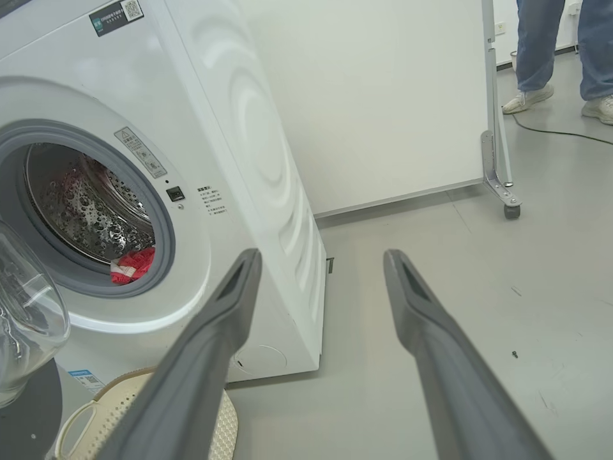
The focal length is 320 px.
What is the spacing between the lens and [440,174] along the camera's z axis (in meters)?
1.064

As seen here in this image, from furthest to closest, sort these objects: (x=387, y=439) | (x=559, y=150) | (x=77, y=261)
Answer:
(x=559, y=150) → (x=77, y=261) → (x=387, y=439)

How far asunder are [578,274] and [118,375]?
1.089 metres

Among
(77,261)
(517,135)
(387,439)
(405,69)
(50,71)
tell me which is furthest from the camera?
(517,135)

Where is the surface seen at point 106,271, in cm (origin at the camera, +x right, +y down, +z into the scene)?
(-40.8, 8.5, 64.0)

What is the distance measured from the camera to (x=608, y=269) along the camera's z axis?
68.9cm

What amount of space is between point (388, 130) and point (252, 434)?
89.6cm

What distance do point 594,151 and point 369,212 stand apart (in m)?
0.853

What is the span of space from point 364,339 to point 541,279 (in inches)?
17.33

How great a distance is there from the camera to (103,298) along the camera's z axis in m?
0.609

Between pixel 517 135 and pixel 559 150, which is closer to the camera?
pixel 559 150

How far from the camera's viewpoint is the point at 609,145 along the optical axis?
1149 mm

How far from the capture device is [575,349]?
56.0cm

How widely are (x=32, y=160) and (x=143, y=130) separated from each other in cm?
34.5

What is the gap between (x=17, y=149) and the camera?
0.465 meters

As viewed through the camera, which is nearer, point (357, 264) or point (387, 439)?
point (387, 439)

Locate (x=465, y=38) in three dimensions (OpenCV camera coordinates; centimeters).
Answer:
(42.1, -50.6, 85.5)

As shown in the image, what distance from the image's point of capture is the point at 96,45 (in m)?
0.378

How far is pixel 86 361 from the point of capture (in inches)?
26.96

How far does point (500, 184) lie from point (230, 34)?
0.906 metres

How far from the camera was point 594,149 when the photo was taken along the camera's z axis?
3.815 feet

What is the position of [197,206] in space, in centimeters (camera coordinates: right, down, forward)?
(-16.7, -3.7, 48.9)

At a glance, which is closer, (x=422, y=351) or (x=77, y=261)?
(x=422, y=351)
